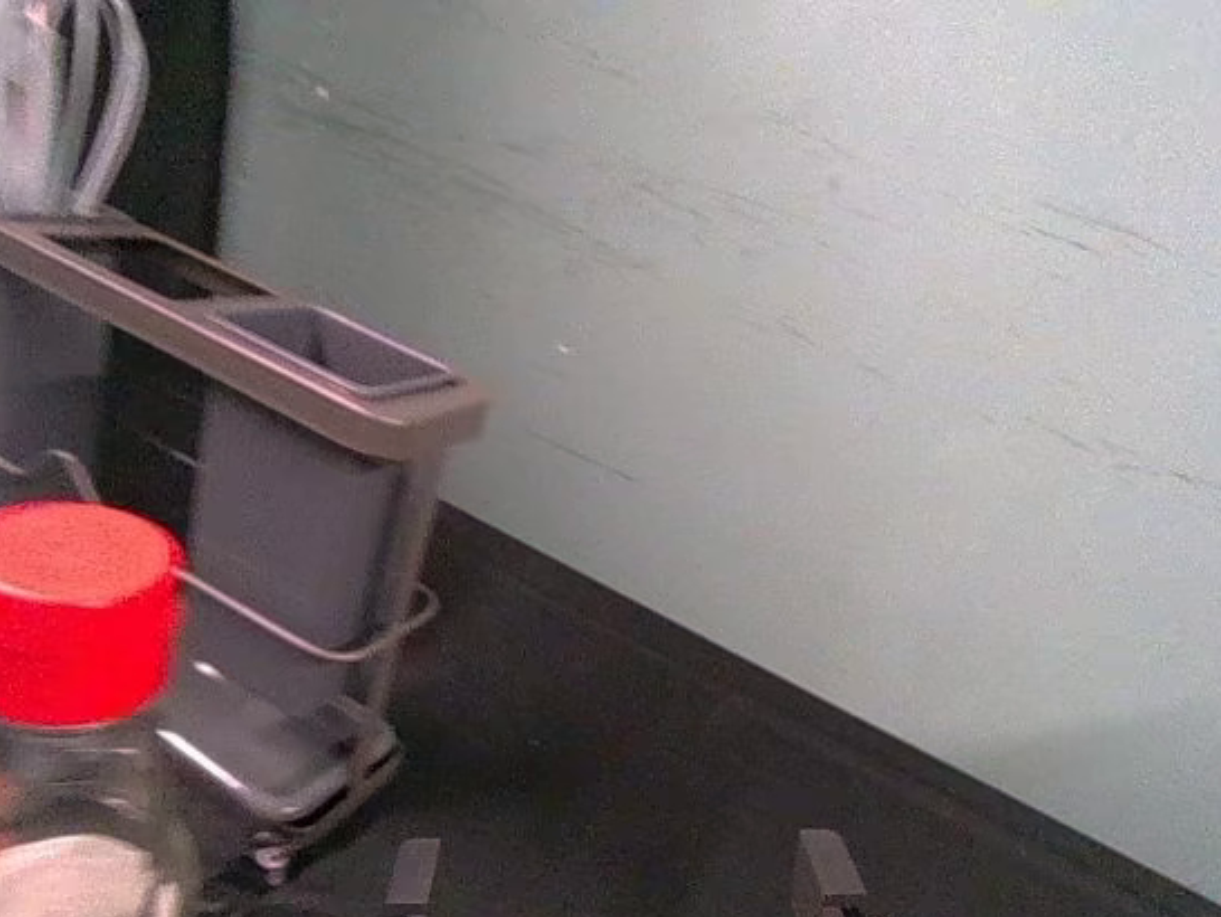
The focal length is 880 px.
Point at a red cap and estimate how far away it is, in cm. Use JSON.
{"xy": [61, 616], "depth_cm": 11.7}
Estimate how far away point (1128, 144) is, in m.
0.596
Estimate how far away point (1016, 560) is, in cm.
71.0
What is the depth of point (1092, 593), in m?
0.693
